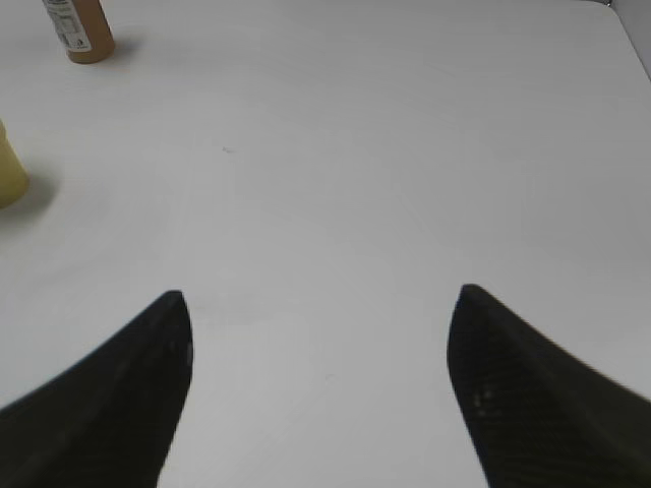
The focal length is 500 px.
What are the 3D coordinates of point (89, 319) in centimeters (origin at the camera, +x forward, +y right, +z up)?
(35.2, -16.7, -6.6)

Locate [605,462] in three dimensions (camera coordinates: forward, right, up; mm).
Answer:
(65, 36, -30)

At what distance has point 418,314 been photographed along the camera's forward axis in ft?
1.15

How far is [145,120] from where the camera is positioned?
1.573ft

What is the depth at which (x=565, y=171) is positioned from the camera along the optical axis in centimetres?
42.9

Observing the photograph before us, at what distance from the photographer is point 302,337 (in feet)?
1.12

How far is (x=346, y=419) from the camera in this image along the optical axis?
30.7cm

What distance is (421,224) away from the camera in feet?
1.30

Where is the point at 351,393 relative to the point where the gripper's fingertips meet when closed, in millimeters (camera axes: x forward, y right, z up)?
(195, 16, -81)

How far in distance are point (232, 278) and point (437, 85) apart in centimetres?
28.8

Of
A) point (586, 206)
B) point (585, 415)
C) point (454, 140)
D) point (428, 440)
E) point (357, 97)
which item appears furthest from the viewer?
point (357, 97)

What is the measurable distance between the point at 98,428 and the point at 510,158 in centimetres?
42.6

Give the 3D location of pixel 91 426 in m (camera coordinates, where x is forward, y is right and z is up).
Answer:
(0.067, -0.031, -0.027)

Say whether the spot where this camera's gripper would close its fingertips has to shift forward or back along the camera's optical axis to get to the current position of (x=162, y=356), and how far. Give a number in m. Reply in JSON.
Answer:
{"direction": "back", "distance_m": 0.024}

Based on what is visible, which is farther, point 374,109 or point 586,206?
point 374,109

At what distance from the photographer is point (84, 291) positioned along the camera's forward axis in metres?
0.37

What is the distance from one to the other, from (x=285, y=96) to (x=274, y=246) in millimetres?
183

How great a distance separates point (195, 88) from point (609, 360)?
0.43 meters

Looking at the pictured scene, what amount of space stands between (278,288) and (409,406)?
121 mm

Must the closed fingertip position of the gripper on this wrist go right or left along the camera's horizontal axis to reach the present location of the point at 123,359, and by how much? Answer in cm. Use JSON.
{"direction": "left", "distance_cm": 3.3}

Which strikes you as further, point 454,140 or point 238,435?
point 454,140

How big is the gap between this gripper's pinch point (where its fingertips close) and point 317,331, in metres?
0.23

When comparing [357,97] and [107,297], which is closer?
[107,297]

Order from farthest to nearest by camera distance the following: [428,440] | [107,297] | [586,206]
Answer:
[586,206]
[107,297]
[428,440]

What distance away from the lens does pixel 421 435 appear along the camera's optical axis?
301mm

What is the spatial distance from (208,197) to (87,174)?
4.41 inches

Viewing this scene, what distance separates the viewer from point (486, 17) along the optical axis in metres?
0.58
